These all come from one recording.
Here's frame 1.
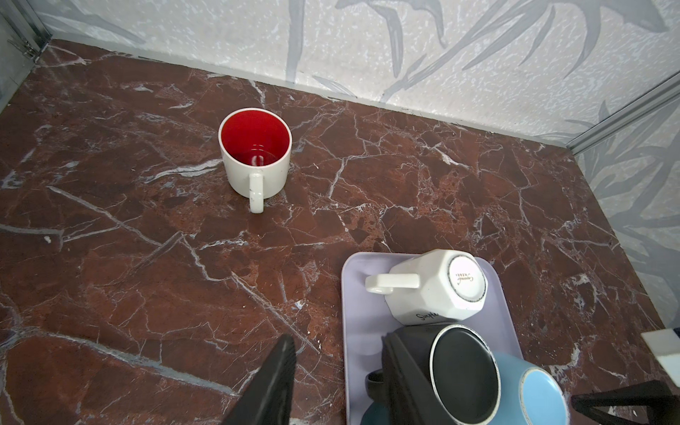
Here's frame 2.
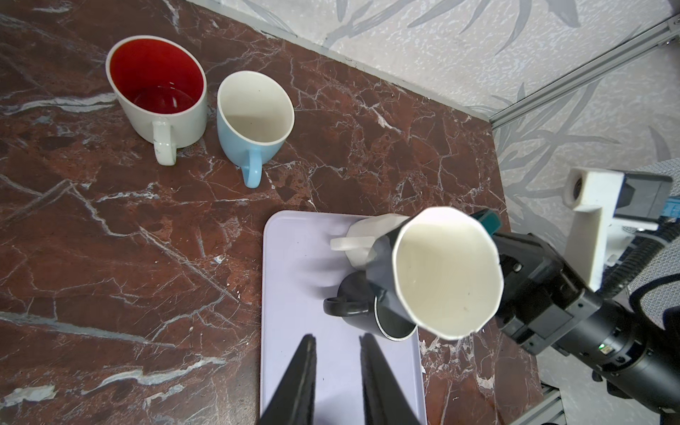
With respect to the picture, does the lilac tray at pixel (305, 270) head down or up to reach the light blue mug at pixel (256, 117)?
up
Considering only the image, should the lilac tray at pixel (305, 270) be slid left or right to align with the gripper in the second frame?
right
